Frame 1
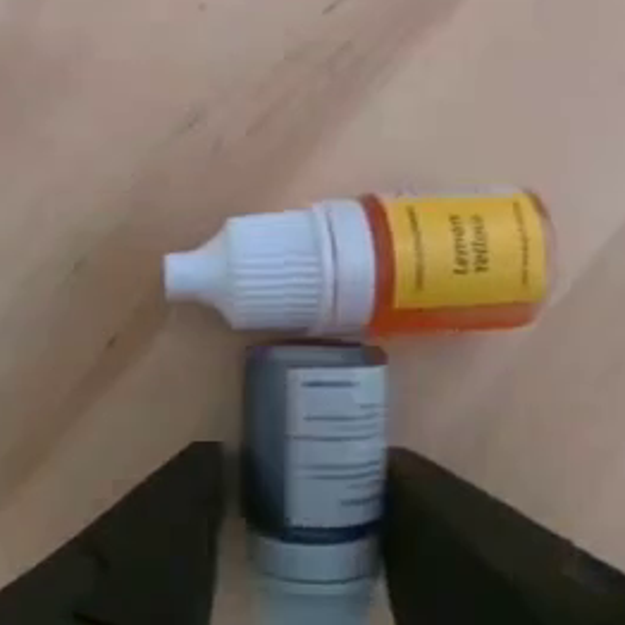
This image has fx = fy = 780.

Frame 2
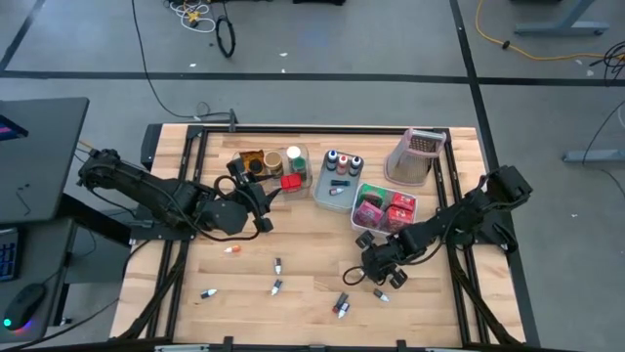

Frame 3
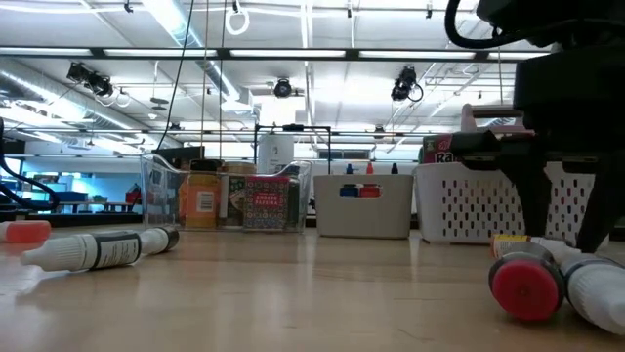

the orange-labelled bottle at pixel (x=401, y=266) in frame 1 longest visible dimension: 4.6 centimetres
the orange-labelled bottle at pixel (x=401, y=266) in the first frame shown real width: 1.5 centimetres
